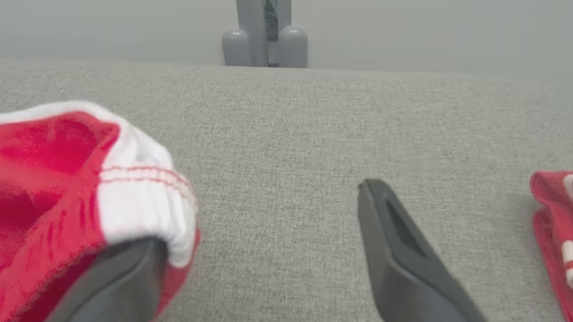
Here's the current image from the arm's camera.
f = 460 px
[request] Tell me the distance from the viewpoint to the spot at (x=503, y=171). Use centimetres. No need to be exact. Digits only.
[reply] 24
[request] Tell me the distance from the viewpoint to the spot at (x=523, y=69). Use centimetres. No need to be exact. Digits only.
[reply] 61
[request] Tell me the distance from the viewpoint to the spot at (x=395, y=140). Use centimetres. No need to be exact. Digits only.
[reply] 26
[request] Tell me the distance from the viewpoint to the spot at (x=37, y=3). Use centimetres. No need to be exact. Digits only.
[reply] 59
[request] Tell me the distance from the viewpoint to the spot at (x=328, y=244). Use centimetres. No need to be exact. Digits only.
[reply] 21
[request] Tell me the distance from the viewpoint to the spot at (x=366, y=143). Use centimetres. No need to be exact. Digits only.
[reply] 26
